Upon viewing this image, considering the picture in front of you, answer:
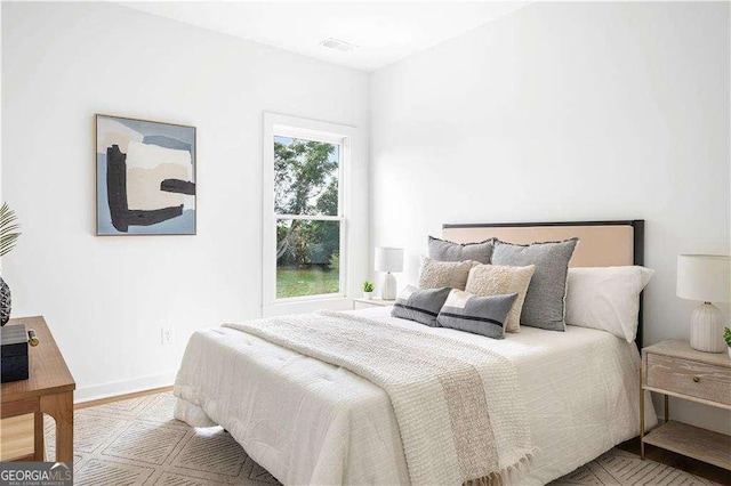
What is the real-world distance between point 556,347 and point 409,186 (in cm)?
233

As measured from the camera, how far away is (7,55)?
2967mm

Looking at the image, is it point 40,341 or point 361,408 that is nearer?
point 361,408

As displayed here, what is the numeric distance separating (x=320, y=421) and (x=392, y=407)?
0.25 meters

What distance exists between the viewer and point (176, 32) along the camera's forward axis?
3.58 m

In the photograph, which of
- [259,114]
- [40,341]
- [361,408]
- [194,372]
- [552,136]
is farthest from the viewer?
[259,114]

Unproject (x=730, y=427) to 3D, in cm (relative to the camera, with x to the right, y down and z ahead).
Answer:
(186, 94, 241)

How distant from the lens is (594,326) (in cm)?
261

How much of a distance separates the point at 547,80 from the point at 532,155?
51 cm

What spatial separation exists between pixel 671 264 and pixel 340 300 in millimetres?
2797

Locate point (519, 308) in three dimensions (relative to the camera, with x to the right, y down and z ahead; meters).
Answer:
(0.83, 0.36, 2.57)

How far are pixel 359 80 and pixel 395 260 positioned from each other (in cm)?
187

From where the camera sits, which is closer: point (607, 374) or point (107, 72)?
point (607, 374)

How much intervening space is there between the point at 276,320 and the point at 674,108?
2551 millimetres

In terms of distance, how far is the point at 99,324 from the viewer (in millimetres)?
3297

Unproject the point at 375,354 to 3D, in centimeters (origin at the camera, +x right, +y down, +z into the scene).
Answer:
(4, 49, 206)

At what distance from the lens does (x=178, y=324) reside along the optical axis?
12.0 ft

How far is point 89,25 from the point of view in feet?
10.6

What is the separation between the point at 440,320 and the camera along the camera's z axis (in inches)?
105

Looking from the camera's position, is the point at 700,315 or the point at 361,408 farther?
the point at 700,315

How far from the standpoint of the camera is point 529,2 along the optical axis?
10.8 feet

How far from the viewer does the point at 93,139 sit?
3244 millimetres

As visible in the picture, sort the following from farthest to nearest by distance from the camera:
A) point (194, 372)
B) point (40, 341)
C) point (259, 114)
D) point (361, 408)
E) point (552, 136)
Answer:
point (259, 114) → point (552, 136) → point (194, 372) → point (40, 341) → point (361, 408)
